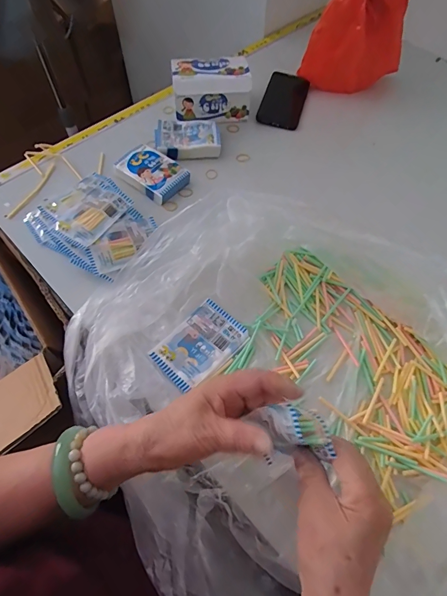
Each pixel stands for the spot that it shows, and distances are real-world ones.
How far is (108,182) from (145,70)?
1029 millimetres

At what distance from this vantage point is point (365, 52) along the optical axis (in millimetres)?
630

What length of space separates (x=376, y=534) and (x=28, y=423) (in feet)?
1.17

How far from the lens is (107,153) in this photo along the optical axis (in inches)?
26.12

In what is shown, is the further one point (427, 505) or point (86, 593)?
point (427, 505)

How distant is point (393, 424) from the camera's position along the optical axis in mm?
398

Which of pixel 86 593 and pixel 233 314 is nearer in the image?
pixel 86 593

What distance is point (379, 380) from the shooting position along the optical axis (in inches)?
16.59

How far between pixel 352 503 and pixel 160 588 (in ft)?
0.58

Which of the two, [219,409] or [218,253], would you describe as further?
[218,253]

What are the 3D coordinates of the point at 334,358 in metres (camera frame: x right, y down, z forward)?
(0.134, 0.073, 0.438)

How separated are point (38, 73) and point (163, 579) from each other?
129.6cm

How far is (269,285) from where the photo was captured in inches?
19.08

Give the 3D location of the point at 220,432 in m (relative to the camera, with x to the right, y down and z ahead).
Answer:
(-0.002, 0.108, 0.290)

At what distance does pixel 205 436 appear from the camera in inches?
11.46

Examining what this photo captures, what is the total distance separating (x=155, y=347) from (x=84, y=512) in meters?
0.18

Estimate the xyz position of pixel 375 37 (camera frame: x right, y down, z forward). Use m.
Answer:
(0.255, -0.439, 0.610)

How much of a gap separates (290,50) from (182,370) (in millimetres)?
767

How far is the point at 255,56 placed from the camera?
775 millimetres

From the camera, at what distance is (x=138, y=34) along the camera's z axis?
4.014 ft

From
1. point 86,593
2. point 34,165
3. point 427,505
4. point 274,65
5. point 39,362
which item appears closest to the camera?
point 86,593

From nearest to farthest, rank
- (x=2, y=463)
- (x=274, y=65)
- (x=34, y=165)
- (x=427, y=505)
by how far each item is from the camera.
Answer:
(x=2, y=463)
(x=427, y=505)
(x=34, y=165)
(x=274, y=65)

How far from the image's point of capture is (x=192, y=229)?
0.47 metres
